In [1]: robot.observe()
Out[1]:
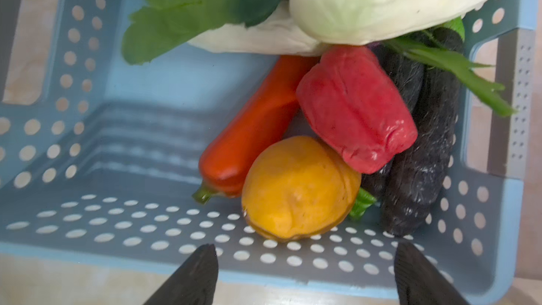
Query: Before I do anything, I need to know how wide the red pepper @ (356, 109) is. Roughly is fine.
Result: 0.05 m
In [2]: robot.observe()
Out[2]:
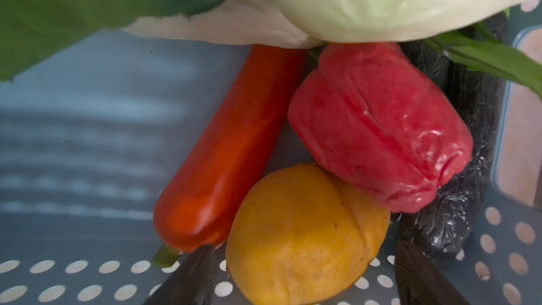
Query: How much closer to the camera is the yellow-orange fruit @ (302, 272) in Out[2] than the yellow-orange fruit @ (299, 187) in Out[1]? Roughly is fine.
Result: 0.04 m
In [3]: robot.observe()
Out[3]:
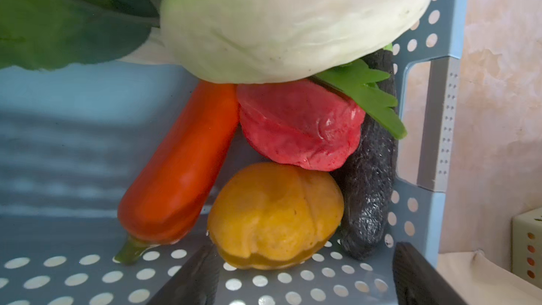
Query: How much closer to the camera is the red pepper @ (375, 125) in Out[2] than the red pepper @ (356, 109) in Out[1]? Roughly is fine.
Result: 0.05 m
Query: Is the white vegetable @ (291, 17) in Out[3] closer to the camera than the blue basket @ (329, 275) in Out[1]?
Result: yes
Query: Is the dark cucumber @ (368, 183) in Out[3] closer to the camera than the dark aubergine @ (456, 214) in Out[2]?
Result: no
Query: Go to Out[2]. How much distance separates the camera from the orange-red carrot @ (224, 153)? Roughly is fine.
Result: 0.12 m
